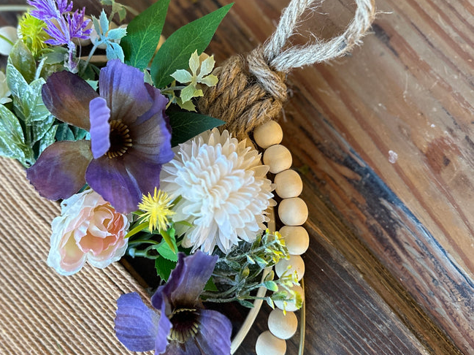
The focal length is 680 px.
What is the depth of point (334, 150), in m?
0.53
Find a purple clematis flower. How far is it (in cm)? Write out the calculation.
Position in the image: (110, 135)
Endpoints: (69, 196), (135, 68)
Span in pixels = sqrt((135 - 69)^2 + (196 - 68)^2) = 144 px
Actual span ≈ 8.3 cm
Distance from the camera = focal length * actual span / span in pixels = 680 * 8.3 / 144 = 39.2 cm
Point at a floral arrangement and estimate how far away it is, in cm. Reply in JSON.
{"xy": [136, 170], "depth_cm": 38.8}
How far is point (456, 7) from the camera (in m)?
0.52
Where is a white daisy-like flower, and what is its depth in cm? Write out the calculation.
Position in the image: (217, 191)
Endpoints: (205, 133), (228, 250)
Span in pixels = sqrt((228 - 205)^2 + (250 - 133)^2) = 119 px
Actual span ≈ 6.9 cm
Distance from the camera = focal length * actual span / span in pixels = 680 * 6.9 / 119 = 39.4 cm
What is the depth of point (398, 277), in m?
0.51
